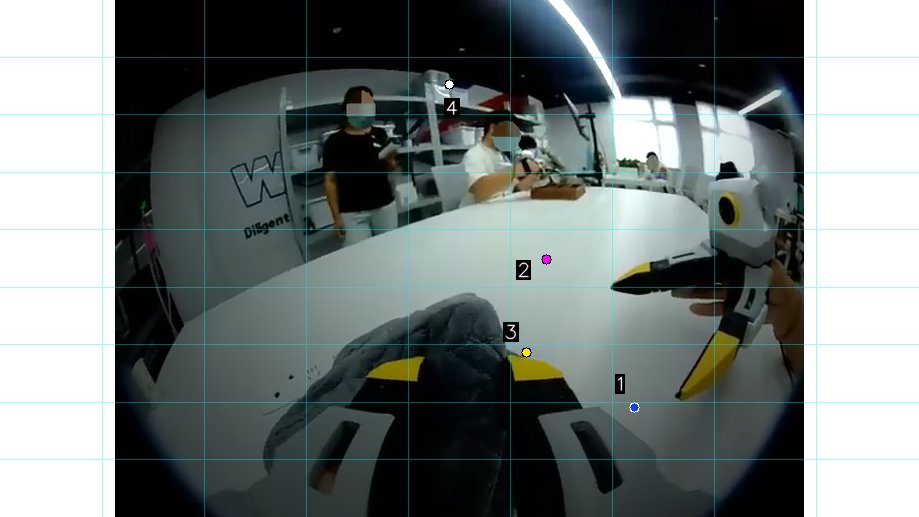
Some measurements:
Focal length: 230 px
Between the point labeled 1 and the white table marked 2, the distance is 325 mm.
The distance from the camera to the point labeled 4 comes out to 2213 mm.
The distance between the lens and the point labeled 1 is 116 mm.
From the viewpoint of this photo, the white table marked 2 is 418 mm away.
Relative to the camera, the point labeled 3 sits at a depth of 212 mm.
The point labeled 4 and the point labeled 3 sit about 2998 mm from each other.
